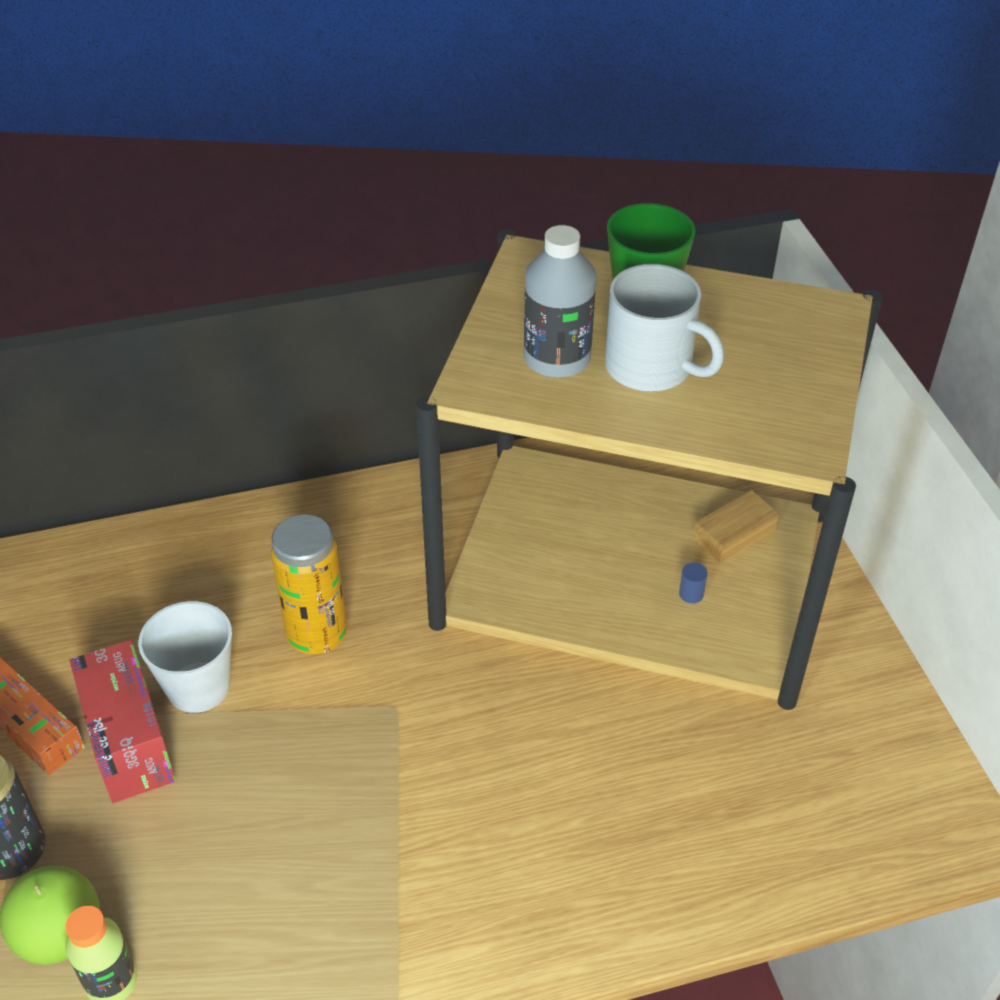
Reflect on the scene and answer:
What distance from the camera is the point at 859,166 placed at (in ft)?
11.874

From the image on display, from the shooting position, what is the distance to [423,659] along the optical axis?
55.98 inches

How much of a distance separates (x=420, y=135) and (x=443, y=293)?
230.6 centimetres

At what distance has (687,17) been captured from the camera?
3.356 meters

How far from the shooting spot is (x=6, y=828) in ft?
3.911

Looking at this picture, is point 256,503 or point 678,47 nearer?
point 256,503

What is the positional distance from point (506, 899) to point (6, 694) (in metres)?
0.530

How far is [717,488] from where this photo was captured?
1572mm

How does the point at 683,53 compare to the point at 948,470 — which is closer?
the point at 948,470

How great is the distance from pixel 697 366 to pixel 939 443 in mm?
258

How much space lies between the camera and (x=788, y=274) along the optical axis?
1546 mm

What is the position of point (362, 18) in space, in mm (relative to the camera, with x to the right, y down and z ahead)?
(-344, -1206, 3421)

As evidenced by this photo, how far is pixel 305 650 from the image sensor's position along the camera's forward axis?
1.416 meters

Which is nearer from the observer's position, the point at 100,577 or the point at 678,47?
the point at 100,577

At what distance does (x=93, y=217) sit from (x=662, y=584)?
2.460 meters

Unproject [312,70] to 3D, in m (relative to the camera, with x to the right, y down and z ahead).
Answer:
(-0.485, -1.112, 3.535)

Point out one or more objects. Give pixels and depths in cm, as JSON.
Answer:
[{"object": "cylinder", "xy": [693, 582], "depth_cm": 142.9}, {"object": "cup", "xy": [189, 649], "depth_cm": 140.1}]

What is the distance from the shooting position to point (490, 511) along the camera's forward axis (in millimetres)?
1546
